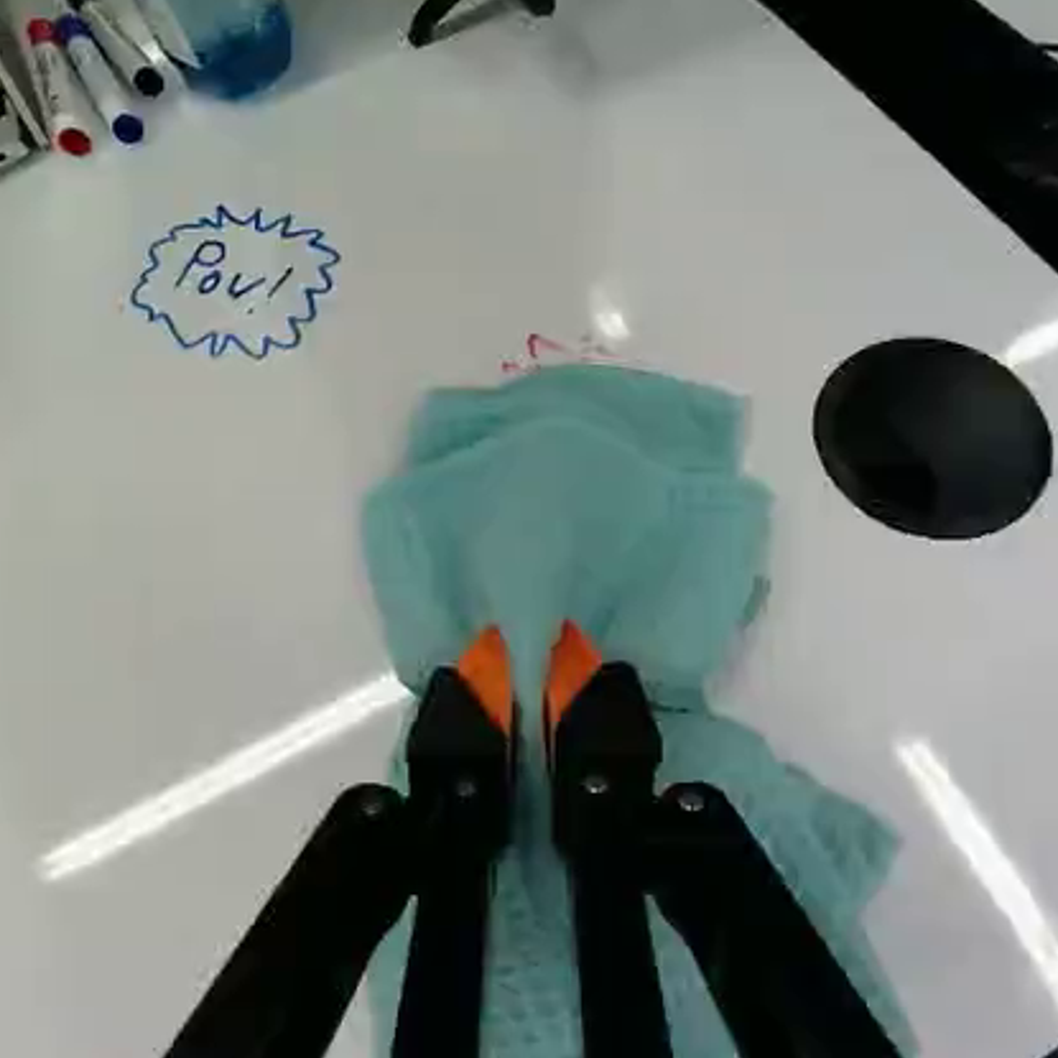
| estimated width of the round black disc @ x=936, y=434 | 3.6 inches |
| closest between the round black disc @ x=936, y=434 and the blue bottle @ x=207, y=6 | The round black disc |
